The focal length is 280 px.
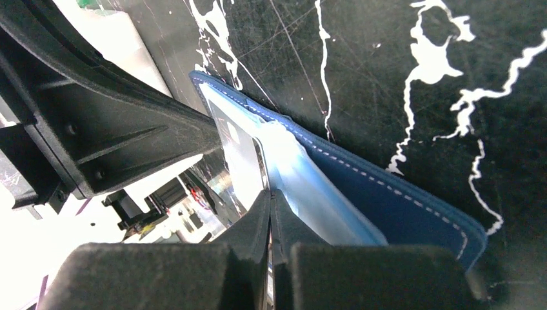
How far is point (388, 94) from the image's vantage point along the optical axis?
70 mm

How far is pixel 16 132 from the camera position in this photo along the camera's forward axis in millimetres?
127

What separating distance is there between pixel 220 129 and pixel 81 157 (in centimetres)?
7.4

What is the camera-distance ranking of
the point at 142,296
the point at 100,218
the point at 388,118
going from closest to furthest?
the point at 142,296, the point at 388,118, the point at 100,218

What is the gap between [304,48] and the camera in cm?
8.3

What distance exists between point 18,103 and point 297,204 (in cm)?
12.9

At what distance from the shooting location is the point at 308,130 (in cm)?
10.9

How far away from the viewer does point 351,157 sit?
0.304ft

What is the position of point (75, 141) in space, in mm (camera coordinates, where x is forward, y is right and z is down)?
(145, -103, -9)

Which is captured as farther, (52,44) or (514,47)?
(52,44)

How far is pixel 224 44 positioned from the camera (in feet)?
0.394

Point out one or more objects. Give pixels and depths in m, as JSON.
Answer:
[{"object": "holder", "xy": [387, 206], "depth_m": 0.090}]

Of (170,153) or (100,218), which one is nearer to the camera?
(170,153)

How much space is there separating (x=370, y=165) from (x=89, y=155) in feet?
0.457

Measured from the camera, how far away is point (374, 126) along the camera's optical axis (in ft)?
0.263

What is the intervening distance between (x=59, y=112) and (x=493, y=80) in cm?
16.8

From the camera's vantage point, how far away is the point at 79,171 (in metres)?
0.145

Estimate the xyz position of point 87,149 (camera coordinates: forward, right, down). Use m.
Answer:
(0.148, -0.099, -0.005)
